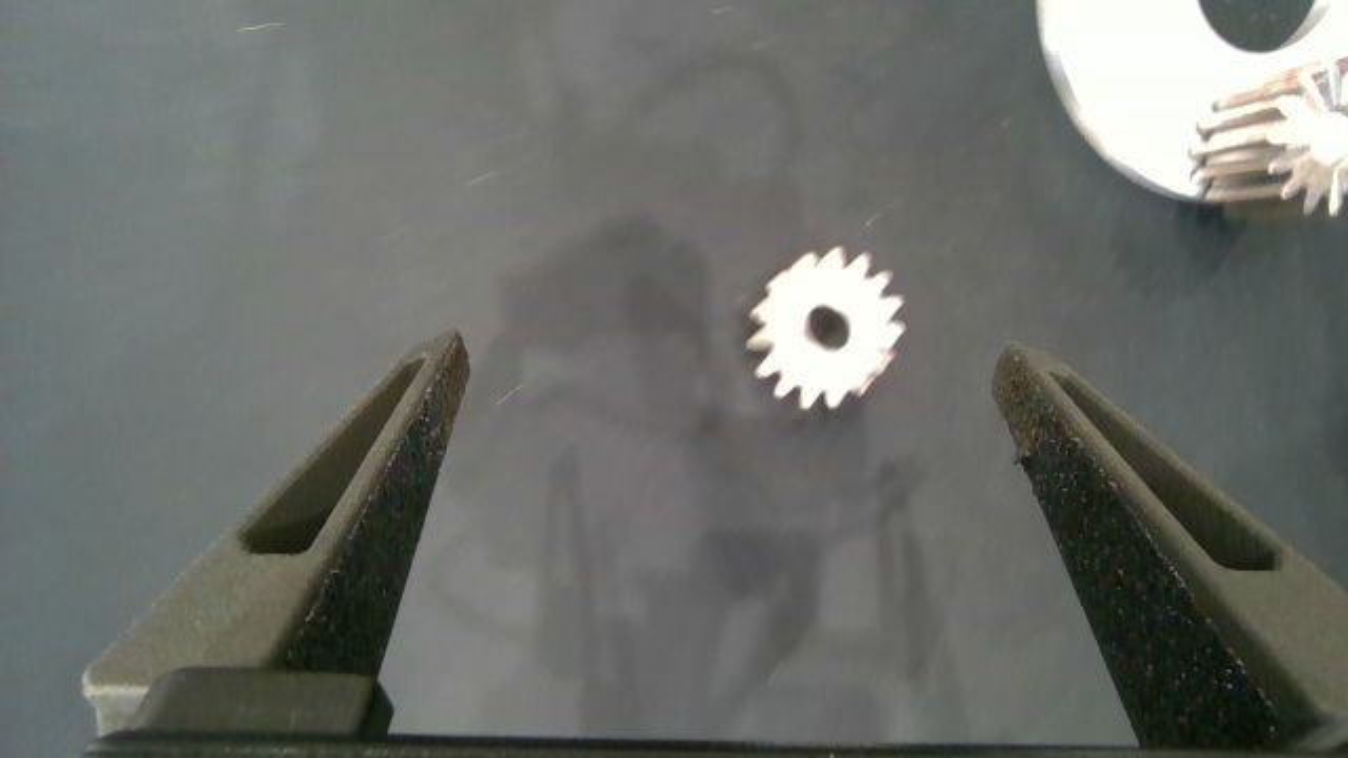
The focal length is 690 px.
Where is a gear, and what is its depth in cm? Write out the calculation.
Location: (826, 312)
Endpoints: (779, 374), (882, 271)
Size in pixels = √((882 − 779)² + (374 − 271)²) = 146 px
True size ≈ 4.2 cm
Distance = focal length × true size ÷ size in pixels = 690 × 4.2 ÷ 146 = 19.8 cm
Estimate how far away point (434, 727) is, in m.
0.226
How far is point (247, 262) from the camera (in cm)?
19.4
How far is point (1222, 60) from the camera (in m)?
0.213
